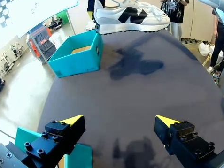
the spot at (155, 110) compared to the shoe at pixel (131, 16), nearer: The shoe at pixel (131, 16)
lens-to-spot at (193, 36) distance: 69.4 in
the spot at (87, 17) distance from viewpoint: 82.1 in
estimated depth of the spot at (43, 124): 15.4 in
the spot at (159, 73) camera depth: 17.7 in
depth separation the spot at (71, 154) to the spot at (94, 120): 7.3 in
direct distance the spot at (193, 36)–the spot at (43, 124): 126.4 in
